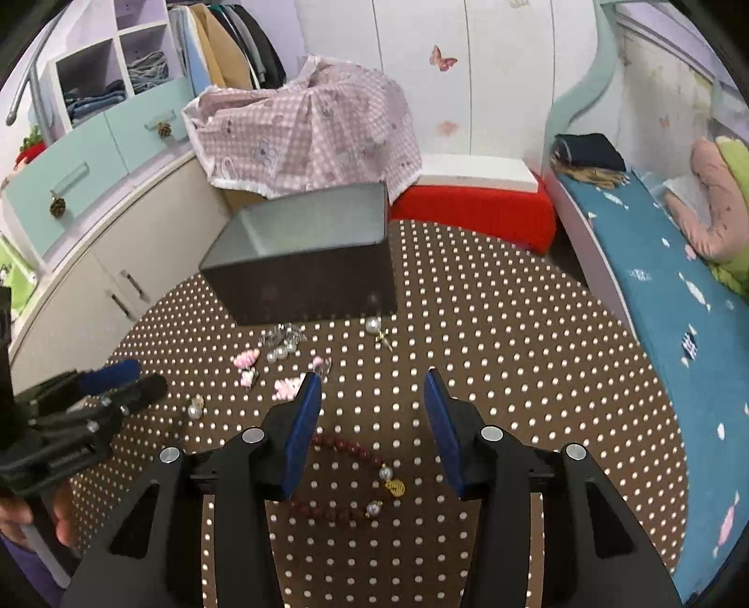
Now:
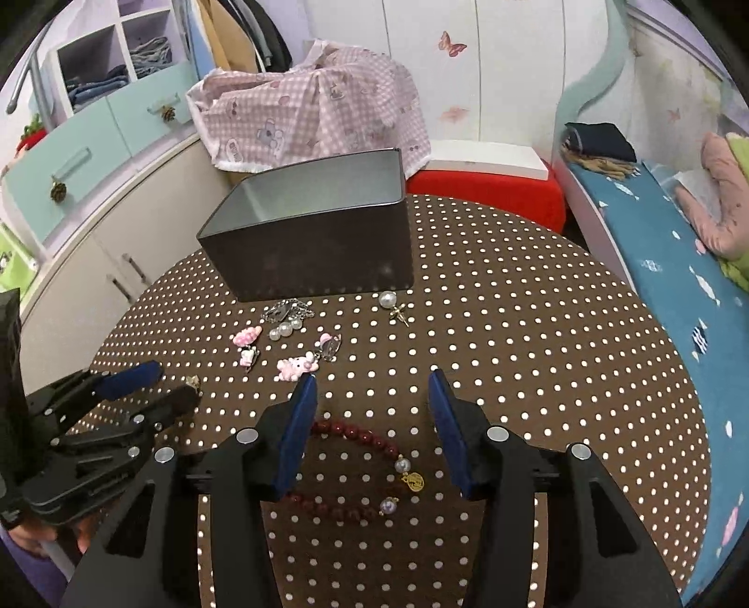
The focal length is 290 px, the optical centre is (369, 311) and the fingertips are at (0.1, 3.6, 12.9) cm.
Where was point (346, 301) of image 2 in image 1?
[336, 327]
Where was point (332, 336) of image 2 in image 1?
[323, 359]
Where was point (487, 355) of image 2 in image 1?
[463, 375]
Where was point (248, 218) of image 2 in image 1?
[247, 251]
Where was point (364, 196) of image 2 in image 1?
[352, 234]
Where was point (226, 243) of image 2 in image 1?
[226, 274]
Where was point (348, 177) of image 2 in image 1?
[338, 214]
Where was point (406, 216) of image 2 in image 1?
[388, 252]
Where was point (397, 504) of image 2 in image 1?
[381, 507]
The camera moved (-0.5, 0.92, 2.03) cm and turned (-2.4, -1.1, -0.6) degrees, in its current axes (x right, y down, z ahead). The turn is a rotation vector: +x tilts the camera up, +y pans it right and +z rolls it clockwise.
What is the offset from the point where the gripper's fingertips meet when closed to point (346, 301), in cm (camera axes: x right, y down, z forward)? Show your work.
Match in image 1: (336, 327)
Lens distortion: too large to triangulate
Depth by eye ≈ 20.1 cm
Right of the camera = (x - centre x) · depth / focal length = (346 - 369) · 20.1 / 290 = -1.6 cm
Down from the camera = (y - centre y) · depth / focal length = (301 - 311) · 20.1 / 290 = -0.7 cm
Offset = (right, down, depth) - fingertips = (-1.6, -0.7, 20.1) - (0.1, 3.6, 12.9) = (-1.7, -4.3, 7.2) cm
If I closed now, would that point be between the fingertips? no
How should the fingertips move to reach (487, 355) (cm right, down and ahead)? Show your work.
Match in image 1: (463, 375)
Lens distortion: too large to triangulate
Depth by eye ≈ 15.7 cm
Right of the camera ≈ 6.8 cm
Down from the camera ≈ 2.5 cm
Offset = (right, down, depth) - fingertips = (6.8, 2.5, 15.7) - (0.1, 3.6, 12.9) = (6.7, -1.1, 2.8) cm
If I closed now, would that point be between the fingertips? no
